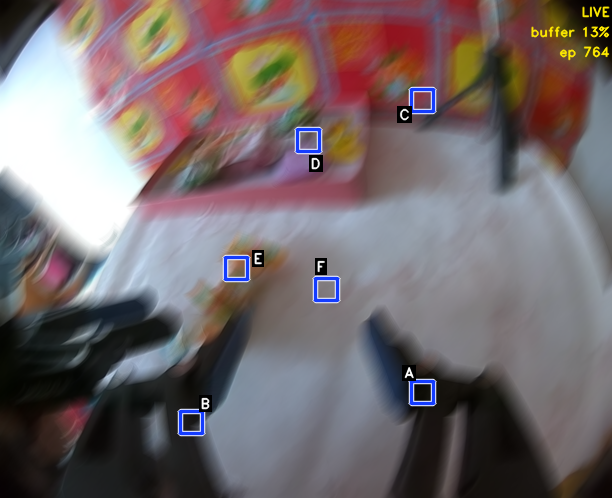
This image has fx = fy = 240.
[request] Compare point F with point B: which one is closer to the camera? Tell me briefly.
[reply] Point B is nearer the lens.
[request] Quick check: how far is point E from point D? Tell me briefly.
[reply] The distance is about 18.4cm.
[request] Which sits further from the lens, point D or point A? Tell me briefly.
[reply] Point D, it's more distant.
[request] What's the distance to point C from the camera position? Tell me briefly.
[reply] The depth is 23.0cm.
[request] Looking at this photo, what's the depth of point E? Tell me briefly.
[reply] Point E sits about 15.7cm away.
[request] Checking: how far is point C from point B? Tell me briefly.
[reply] The distance is about 35.7cm.
